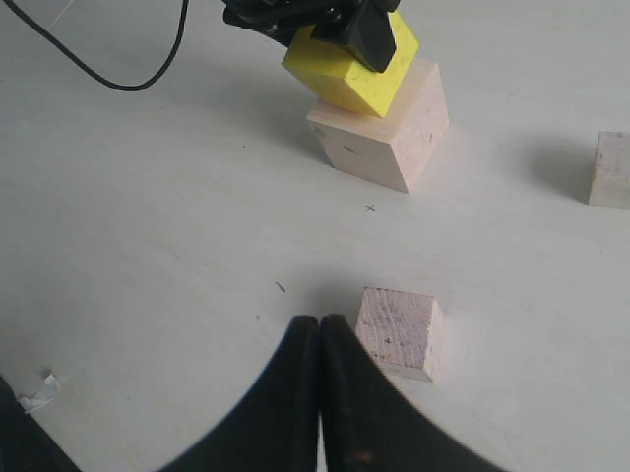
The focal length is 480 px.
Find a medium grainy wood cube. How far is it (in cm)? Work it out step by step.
Position in the image: (611, 177)
Opposite edges: (609, 206), (615, 132)
Span in pixels = √((615 − 609)² + (206 − 132)²) = 74 px
Physical span ≈ 5.3 cm
Depth = focal length × physical span ÷ span in pixels = 480 × 5.3 ÷ 74 = 34.4 cm
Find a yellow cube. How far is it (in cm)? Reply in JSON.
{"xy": [320, 64], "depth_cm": 32.5}
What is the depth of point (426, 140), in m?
0.414
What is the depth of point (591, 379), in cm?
31.8
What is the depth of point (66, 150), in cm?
64.3
